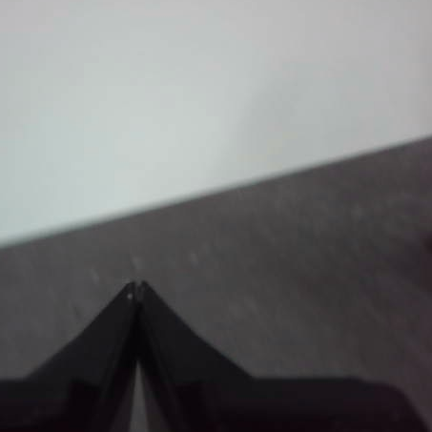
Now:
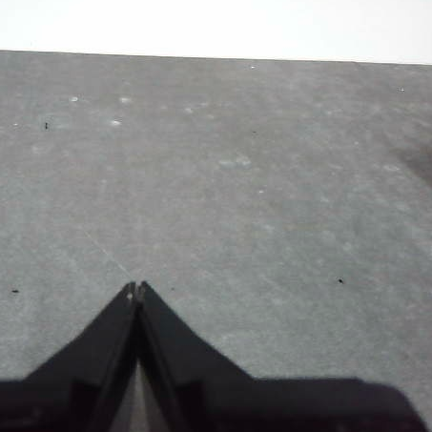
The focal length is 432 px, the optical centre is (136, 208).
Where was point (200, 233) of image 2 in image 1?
hidden
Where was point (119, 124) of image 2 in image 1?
hidden
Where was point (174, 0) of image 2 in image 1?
[156, 165]
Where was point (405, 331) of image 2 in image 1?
out of view
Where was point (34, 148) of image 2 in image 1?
hidden
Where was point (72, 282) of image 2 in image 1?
out of view
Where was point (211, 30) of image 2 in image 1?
[194, 178]
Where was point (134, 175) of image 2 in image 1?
hidden
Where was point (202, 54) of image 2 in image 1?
[193, 197]
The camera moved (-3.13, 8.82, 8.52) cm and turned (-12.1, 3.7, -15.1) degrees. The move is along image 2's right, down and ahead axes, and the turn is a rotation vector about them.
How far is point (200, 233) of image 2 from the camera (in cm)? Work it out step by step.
Same point in image 1: hidden, so can't triangulate
Estimated depth ≈ 33.5 cm
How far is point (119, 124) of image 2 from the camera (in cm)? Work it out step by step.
Same point in image 1: hidden, so can't triangulate
Estimated depth ≈ 49.0 cm
